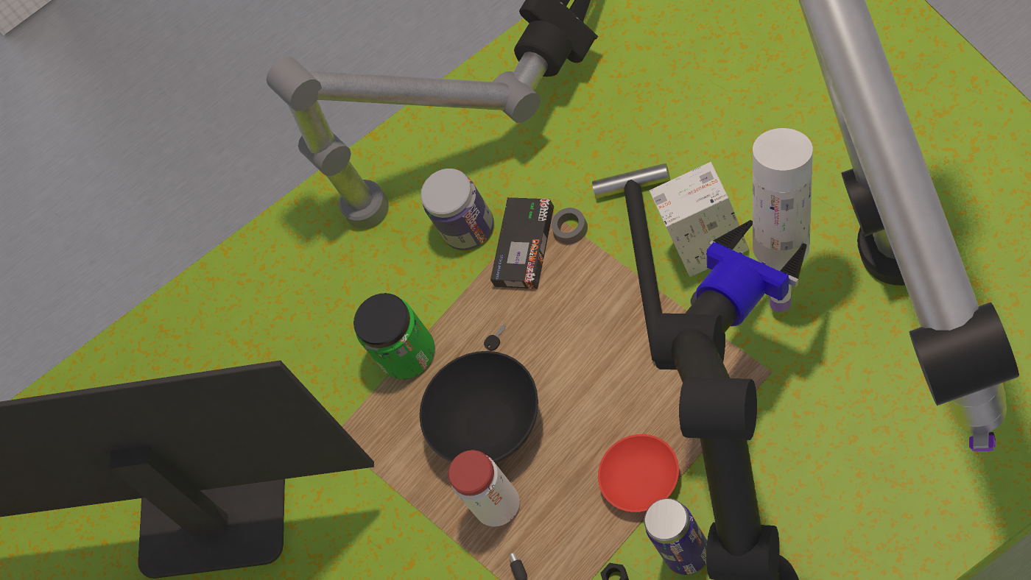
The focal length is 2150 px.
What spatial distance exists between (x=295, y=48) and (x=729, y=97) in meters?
1.640

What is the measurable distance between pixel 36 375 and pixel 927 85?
6.911ft

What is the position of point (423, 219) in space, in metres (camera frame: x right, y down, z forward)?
(-0.137, -0.105, 3.204)

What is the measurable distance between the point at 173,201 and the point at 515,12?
0.814 m

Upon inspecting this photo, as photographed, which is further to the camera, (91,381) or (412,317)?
(91,381)

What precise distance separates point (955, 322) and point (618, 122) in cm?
89.5

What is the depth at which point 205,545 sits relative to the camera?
3056 millimetres

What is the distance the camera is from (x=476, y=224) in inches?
122.35

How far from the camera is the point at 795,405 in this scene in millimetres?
2910

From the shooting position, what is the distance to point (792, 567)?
2781 mm

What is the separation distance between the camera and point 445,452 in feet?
9.781

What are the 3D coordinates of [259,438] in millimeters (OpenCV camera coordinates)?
(-337, 195, 2826)

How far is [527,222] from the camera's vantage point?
10.239 ft

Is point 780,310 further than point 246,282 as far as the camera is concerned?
No

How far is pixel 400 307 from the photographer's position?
300.4 cm

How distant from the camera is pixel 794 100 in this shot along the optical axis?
3.116 metres

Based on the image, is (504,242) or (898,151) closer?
(898,151)

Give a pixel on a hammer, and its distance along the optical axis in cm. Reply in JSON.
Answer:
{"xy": [639, 231], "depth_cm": 306.2}
